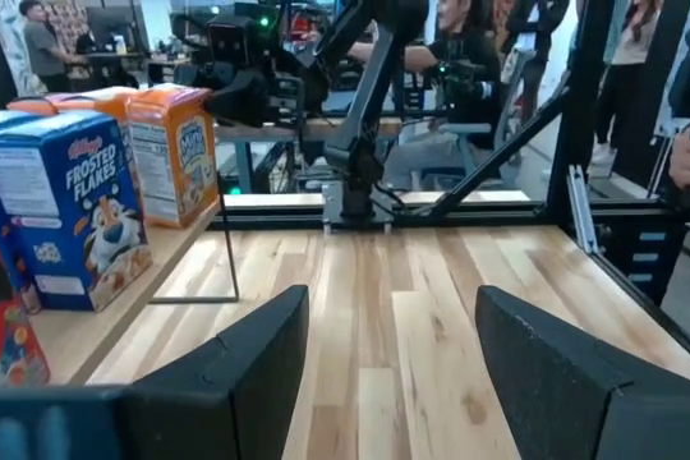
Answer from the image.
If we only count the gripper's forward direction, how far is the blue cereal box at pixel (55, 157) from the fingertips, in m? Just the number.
0.147
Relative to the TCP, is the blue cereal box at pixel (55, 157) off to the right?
no
